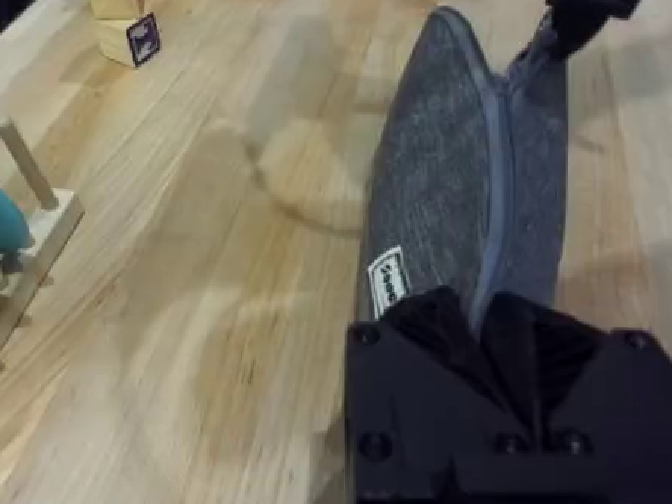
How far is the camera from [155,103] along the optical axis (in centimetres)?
37.1

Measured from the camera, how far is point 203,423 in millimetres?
239

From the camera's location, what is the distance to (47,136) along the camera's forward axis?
1.137 ft

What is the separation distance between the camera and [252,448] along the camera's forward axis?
0.766ft

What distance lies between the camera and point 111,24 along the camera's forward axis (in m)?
0.375

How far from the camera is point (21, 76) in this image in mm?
383

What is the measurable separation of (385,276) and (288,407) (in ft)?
0.242

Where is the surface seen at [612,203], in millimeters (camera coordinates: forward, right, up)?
(333, 166, 29)

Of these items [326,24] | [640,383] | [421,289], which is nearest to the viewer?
[640,383]

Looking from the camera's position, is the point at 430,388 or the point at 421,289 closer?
the point at 430,388

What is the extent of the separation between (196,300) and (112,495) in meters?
0.095

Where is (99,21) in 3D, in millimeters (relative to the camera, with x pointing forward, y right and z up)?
(378, -162, 157)

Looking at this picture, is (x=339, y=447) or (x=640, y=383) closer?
(x=640, y=383)

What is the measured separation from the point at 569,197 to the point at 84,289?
0.279 m

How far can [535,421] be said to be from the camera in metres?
0.110

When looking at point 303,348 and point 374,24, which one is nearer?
point 303,348

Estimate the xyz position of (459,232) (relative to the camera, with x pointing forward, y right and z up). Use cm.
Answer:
(20.7, 4.6, 0.7)

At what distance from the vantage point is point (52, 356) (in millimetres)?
255

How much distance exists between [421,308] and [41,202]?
0.724ft

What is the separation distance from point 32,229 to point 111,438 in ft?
0.387

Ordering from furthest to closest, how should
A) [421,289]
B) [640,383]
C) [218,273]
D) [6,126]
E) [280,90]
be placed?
1. [280,90]
2. [218,273]
3. [6,126]
4. [421,289]
5. [640,383]

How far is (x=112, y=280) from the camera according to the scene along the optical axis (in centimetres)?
28.3

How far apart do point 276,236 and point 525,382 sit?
202mm
